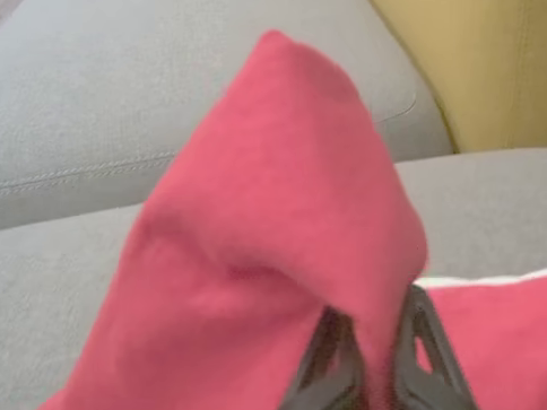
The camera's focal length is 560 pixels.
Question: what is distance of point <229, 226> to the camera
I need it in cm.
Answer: 10.4cm

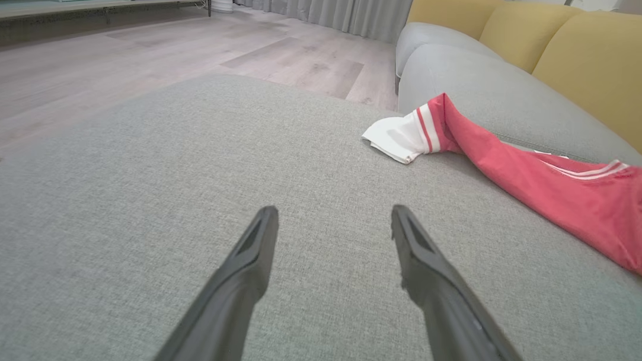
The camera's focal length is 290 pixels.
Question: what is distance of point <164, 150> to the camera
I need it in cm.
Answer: 26.1cm

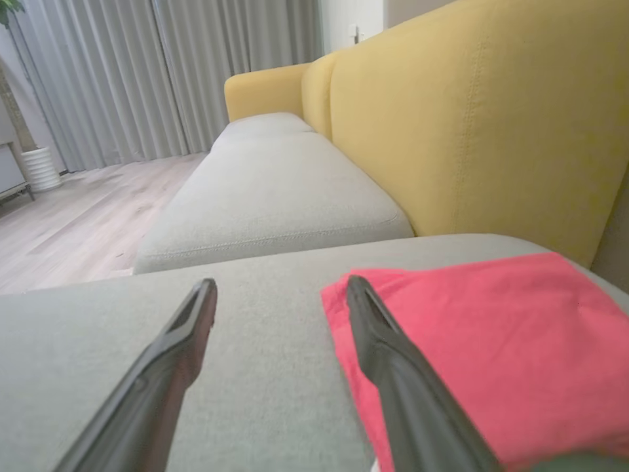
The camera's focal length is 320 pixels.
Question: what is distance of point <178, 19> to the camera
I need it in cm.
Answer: 302.6cm

